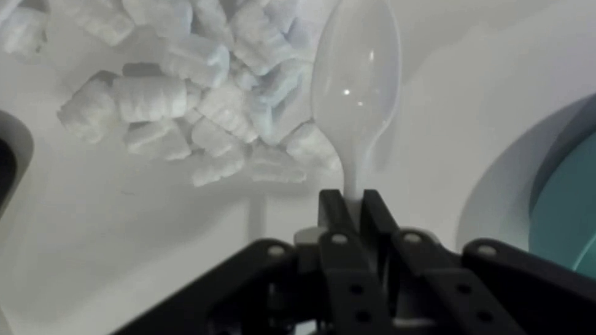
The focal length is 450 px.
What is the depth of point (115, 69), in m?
0.205
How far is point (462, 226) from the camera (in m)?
0.286
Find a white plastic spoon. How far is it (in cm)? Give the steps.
Location: (357, 64)
Edges: (311, 102), (397, 109)
Size in the image = √((397 - 311)² + (109 - 102)²) = 86 px
True size ≈ 3.3 cm
Depth = focal length × true size / size in the image = 450 × 3.3 / 86 = 17.3 cm
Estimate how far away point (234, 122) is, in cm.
21.8
